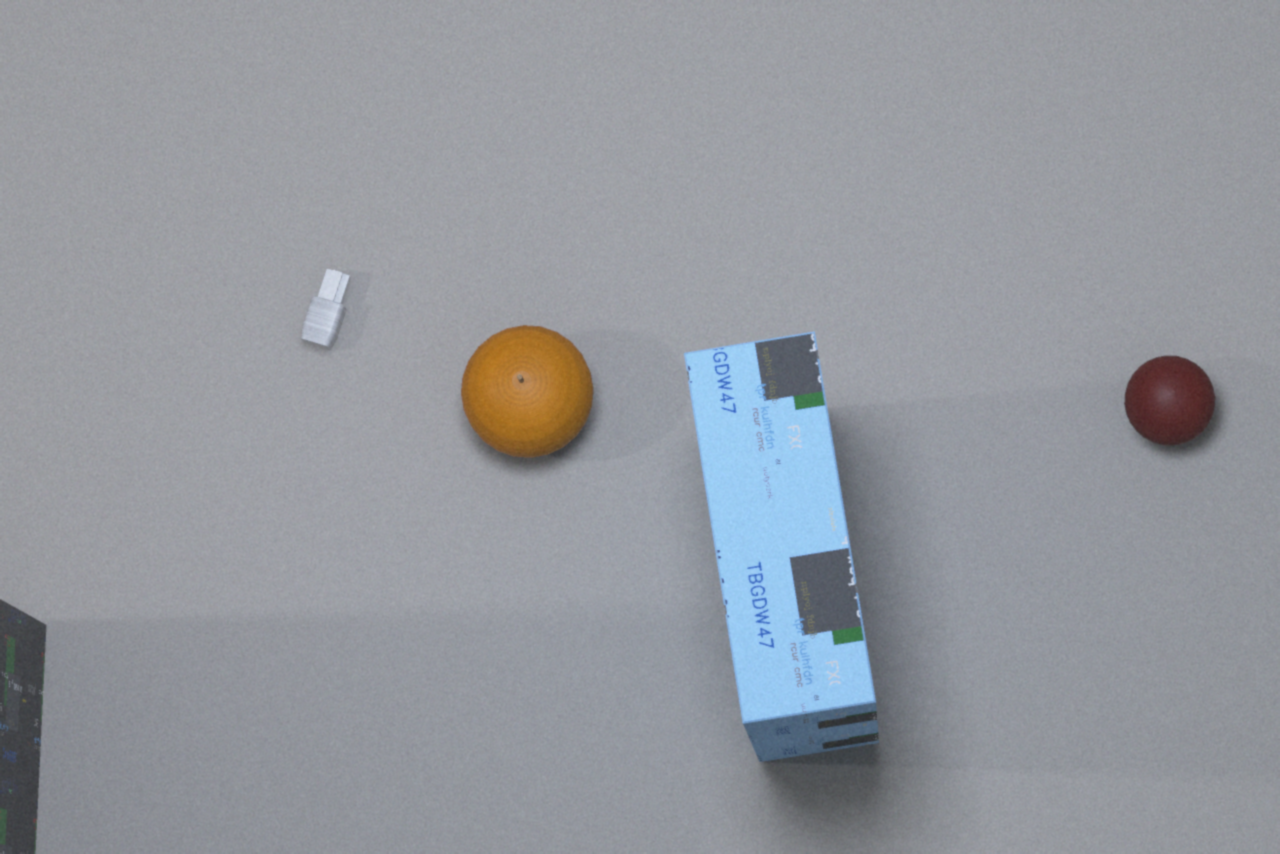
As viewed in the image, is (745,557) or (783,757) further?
(783,757)

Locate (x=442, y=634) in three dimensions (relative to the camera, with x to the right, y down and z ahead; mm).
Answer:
(-95, 100, 1935)

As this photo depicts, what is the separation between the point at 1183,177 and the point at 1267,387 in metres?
0.110

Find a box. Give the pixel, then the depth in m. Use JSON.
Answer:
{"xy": [782, 547], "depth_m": 1.732}

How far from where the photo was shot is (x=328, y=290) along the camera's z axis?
1.954m

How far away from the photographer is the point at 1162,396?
1.888 m

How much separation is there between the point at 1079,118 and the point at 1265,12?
104 millimetres

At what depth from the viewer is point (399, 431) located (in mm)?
1953

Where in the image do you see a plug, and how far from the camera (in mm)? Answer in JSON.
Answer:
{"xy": [326, 311], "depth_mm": 1950}

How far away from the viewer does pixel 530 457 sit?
192.0 cm

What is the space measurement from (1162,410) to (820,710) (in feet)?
0.888

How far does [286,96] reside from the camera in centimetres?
198.4

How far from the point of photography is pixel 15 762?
6.179ft

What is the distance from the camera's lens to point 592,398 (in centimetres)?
192.1

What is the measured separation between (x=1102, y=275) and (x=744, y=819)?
31.3 centimetres

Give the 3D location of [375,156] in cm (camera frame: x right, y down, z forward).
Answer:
(-13.0, -13.3, 197.6)

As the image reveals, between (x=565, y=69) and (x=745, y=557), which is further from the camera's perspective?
(x=565, y=69)

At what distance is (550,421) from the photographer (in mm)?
1897
